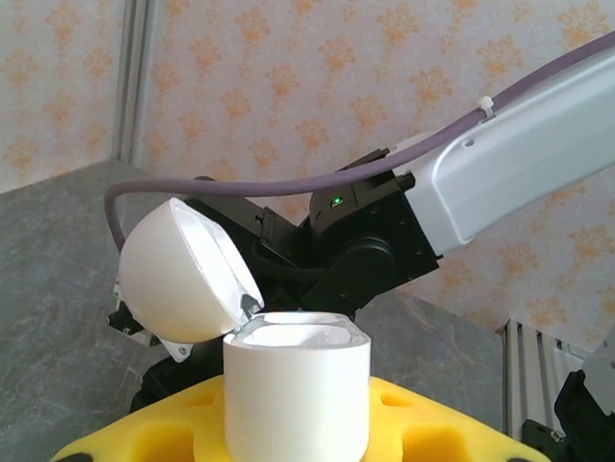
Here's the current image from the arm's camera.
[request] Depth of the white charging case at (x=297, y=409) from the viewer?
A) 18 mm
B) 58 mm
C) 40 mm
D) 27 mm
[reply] B
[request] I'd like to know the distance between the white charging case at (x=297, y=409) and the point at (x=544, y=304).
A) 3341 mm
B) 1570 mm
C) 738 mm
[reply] C
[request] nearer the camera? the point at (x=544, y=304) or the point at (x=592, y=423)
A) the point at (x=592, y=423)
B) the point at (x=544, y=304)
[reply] A
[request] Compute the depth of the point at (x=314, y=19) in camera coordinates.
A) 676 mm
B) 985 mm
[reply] A
